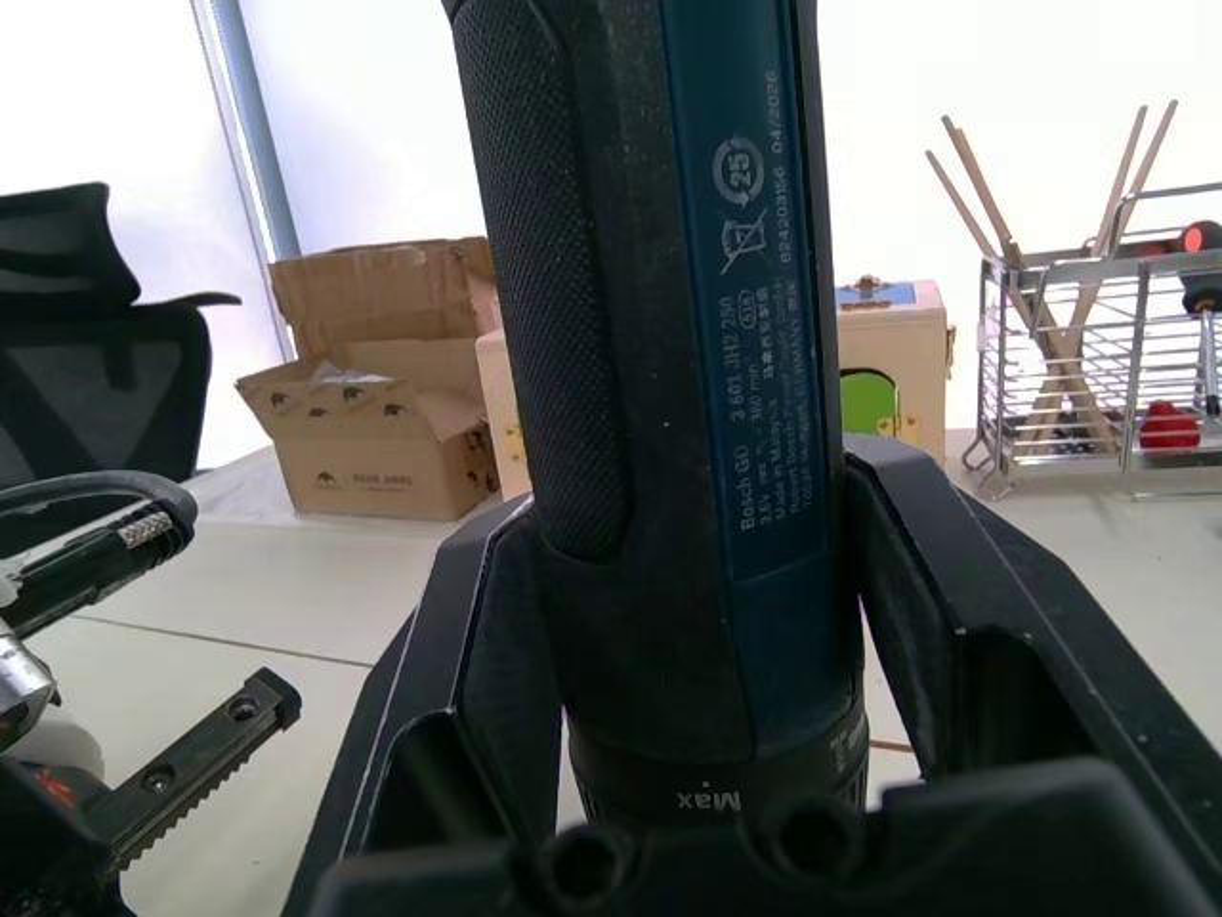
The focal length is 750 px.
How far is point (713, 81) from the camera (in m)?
0.062
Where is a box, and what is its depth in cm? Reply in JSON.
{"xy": [379, 440], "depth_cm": 53.0}
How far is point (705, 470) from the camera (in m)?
0.068
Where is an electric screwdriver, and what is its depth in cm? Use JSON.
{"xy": [646, 132], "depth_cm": 6.1}
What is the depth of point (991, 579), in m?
0.062
